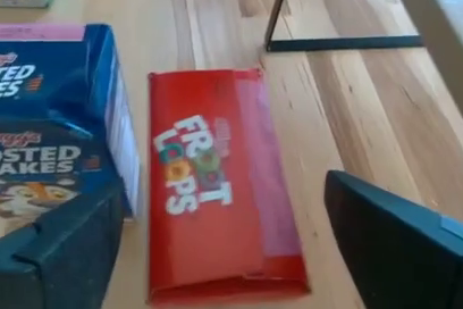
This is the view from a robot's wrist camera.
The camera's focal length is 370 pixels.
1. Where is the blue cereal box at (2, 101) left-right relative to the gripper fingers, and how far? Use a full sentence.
Centering the tool tip on the blue cereal box at (2, 101) calls for a sideways translation of 2.8 inches to the left.
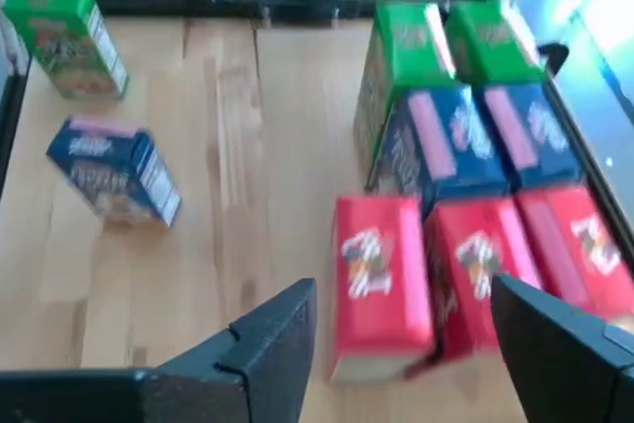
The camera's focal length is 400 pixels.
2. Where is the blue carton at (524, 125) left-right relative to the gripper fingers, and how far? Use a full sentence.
Centering the tool tip on the blue carton at (524, 125) calls for a sideways translation of 3.0 inches to the right.
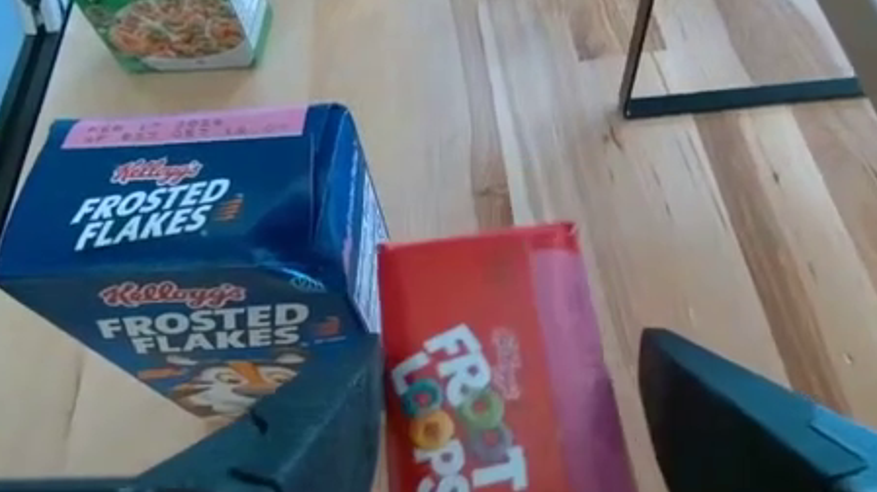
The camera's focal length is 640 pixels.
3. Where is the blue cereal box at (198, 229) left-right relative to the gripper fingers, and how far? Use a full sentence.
Centering the tool tip on the blue cereal box at (198, 229) calls for a sideways translation of 2.4 inches to the left.
